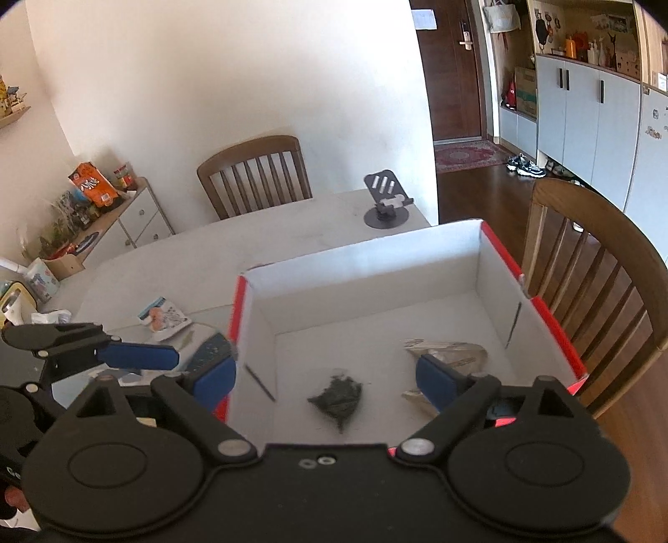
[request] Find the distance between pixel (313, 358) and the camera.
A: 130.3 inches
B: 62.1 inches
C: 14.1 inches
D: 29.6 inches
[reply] C
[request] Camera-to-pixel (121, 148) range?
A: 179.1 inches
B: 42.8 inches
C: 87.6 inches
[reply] B
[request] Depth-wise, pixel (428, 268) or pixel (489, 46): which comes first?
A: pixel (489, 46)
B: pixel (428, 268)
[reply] B
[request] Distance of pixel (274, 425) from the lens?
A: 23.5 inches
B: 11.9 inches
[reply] B
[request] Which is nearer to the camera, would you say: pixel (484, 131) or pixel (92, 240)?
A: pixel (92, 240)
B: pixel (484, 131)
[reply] A
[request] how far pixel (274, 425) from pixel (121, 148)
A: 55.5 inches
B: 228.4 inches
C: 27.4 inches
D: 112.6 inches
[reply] A
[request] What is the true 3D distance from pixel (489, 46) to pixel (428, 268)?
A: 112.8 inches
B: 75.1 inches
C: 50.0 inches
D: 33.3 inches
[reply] A
